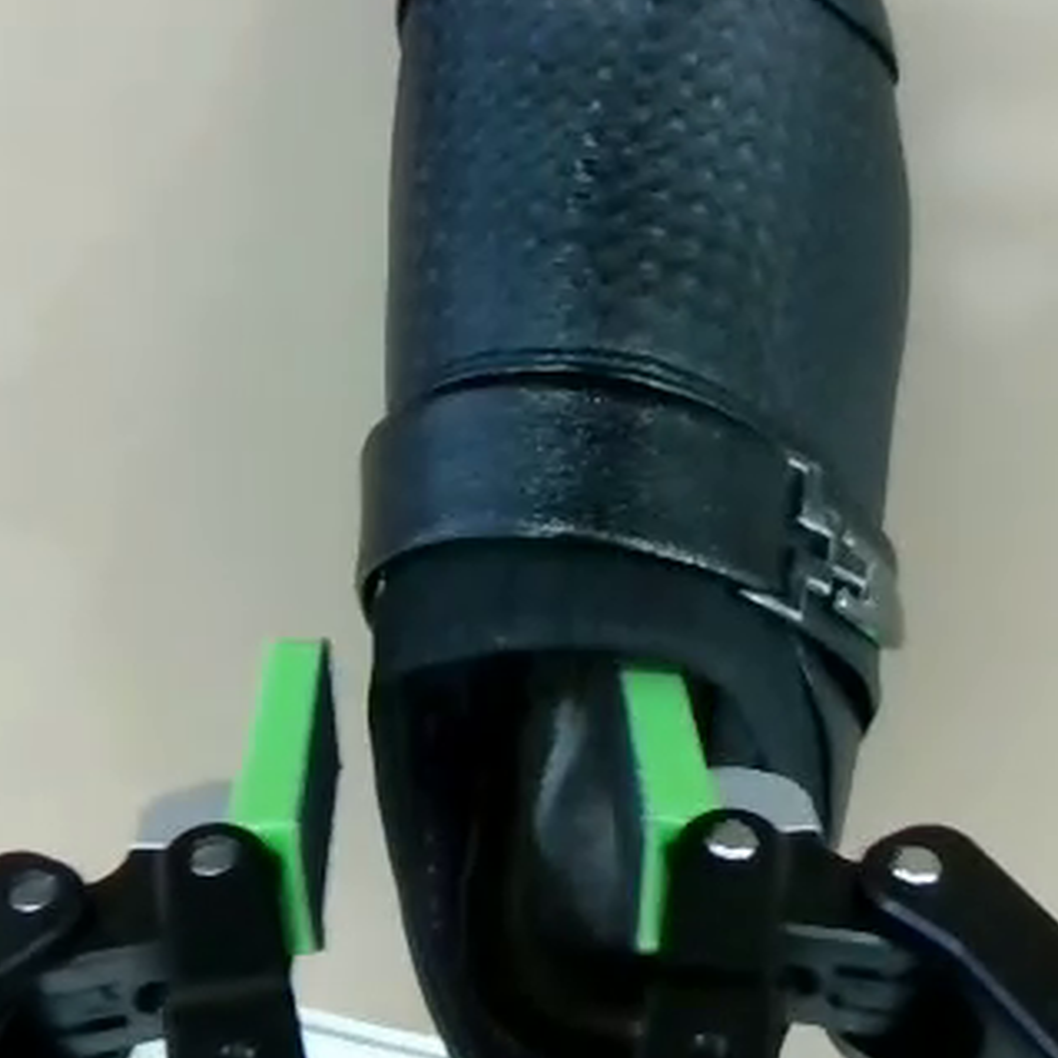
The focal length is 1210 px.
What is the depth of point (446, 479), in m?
0.16
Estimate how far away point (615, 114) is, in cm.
16.9
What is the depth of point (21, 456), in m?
0.27
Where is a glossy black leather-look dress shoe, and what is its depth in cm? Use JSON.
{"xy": [648, 237], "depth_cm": 16.5}
